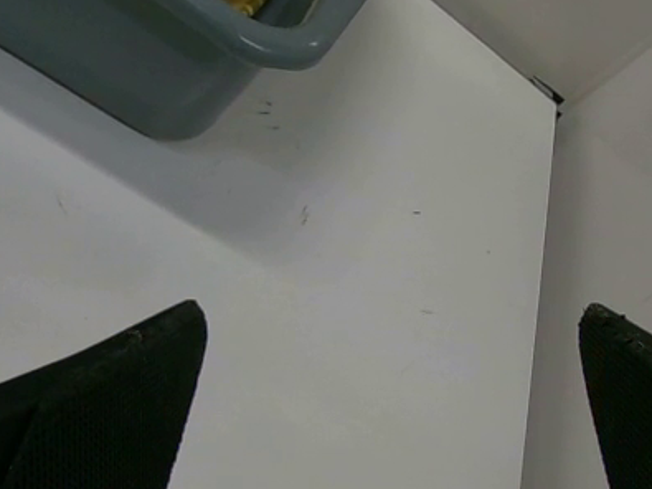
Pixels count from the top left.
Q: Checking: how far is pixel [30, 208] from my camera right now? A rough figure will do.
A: 38 cm
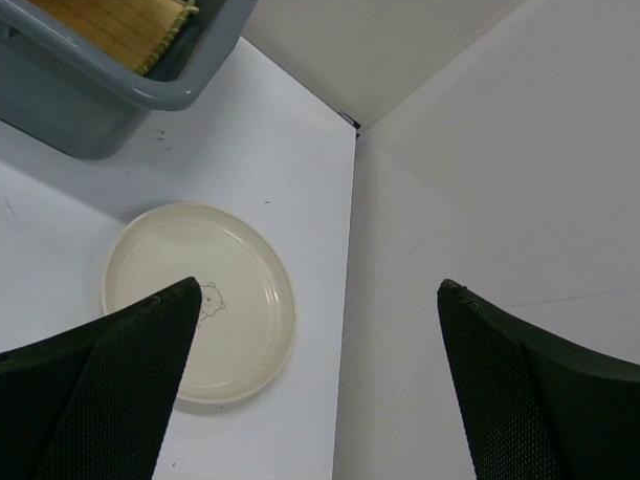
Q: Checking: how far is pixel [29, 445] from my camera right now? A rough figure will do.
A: 7 cm
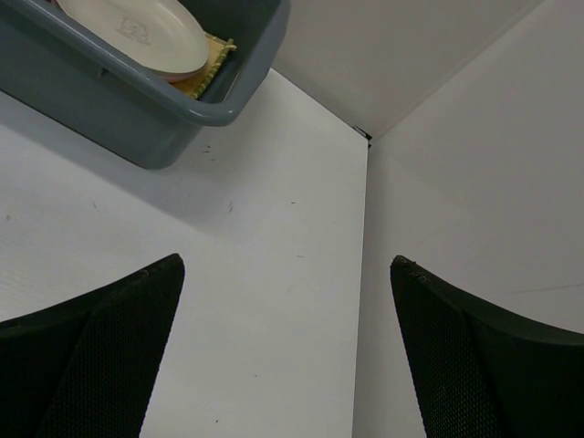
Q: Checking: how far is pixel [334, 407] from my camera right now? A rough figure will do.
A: 42 cm
